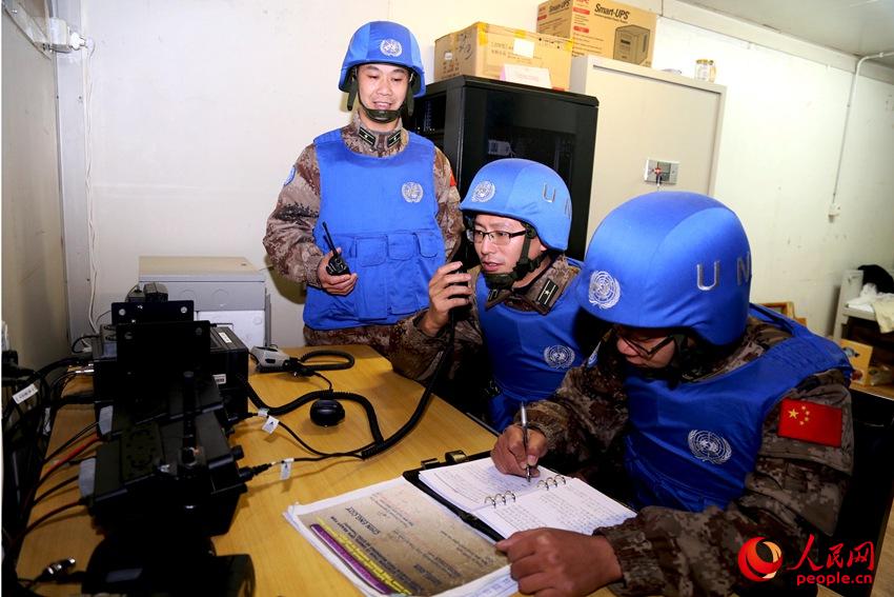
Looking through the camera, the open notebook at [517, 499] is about 1.06 m away.
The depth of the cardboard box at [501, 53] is 2.46 m.
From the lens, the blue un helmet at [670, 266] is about 1.04 m away.
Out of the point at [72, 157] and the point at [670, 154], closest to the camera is the point at [72, 157].
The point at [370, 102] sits 1.97 m from the camera.
